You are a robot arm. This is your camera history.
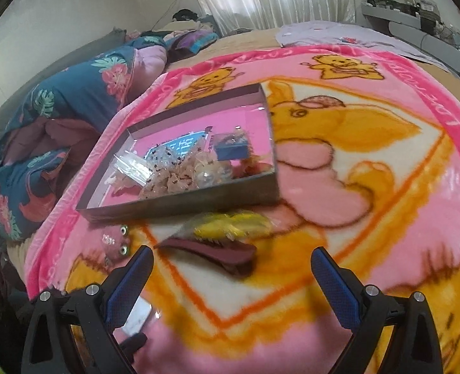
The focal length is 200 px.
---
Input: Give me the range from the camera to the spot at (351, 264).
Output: 12.7cm
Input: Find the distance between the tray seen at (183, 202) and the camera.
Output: 19.1cm
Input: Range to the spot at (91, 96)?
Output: 42.4cm
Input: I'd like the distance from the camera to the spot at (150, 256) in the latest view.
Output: 10.3cm
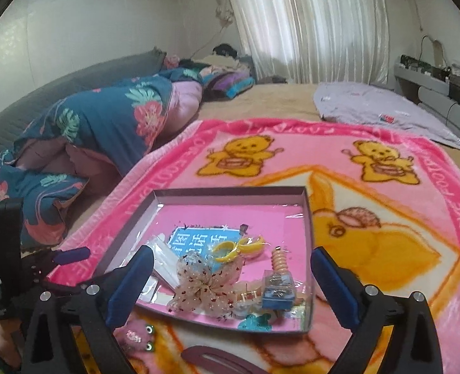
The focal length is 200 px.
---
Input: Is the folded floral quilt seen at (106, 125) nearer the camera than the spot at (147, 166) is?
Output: yes
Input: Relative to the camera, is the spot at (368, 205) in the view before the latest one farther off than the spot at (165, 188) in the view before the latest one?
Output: no
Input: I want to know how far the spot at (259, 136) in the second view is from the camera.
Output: 57.1cm
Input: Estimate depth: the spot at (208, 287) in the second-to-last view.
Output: 14.9cm
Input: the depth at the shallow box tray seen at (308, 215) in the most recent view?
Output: 26.9cm
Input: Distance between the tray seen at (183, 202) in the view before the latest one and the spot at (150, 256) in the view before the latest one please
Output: 9.1cm
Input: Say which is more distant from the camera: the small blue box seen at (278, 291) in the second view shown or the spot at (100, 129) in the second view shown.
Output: the spot at (100, 129) in the second view shown
